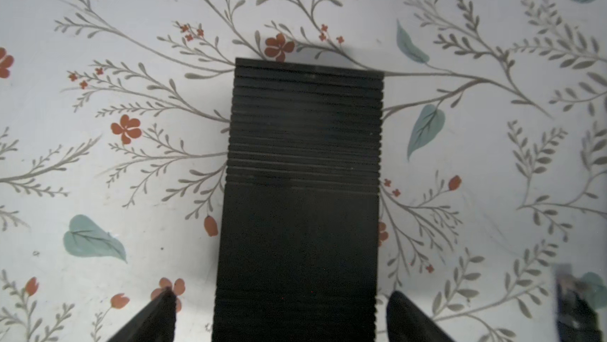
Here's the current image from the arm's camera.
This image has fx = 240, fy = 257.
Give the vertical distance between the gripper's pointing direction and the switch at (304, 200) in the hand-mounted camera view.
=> up 28 mm
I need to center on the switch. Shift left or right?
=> right
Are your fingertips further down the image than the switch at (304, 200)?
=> yes
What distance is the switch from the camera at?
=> around 106 mm
